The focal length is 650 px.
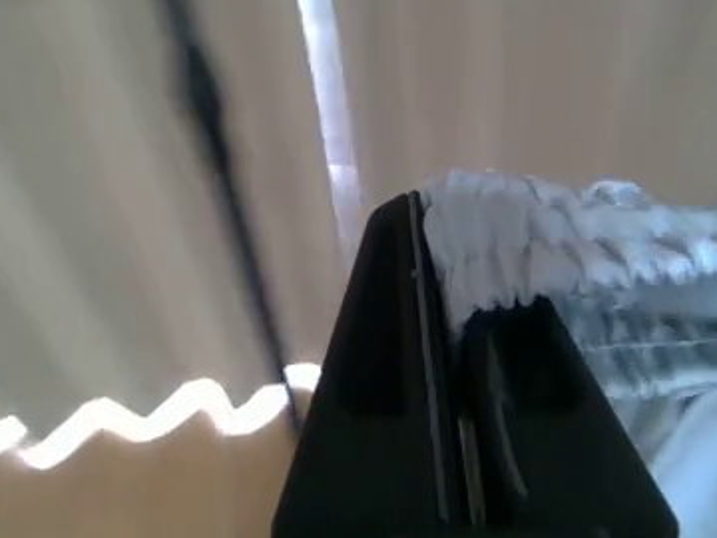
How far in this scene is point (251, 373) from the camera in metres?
1.140

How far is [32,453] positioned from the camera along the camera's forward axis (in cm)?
119.1

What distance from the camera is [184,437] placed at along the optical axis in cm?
119.1

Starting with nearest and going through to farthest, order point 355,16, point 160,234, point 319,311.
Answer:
point 355,16, point 160,234, point 319,311

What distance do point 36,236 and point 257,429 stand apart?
52.2 centimetres

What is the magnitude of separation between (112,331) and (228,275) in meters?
0.208

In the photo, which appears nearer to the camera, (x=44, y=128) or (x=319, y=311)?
(x=44, y=128)

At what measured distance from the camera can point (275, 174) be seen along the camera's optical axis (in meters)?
0.850

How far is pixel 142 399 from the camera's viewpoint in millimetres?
1158

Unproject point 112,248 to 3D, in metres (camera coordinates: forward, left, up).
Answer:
(0.896, 0.330, 0.030)

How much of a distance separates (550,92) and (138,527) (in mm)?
919

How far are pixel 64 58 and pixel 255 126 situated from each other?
0.216m

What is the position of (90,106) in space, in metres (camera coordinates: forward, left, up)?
(0.740, 0.300, 0.183)

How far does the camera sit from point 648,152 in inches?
35.32

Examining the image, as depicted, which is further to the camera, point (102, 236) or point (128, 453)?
point (128, 453)

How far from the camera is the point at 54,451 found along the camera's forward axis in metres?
1.192

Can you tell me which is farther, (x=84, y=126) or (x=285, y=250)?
(x=285, y=250)

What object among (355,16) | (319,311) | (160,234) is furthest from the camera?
(319,311)

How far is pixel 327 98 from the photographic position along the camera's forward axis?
30.03 inches

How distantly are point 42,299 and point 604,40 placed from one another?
0.824 meters

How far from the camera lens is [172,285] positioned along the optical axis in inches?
37.71

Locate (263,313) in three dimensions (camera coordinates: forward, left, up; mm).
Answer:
(1047, 149, -67)

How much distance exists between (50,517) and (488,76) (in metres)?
0.985
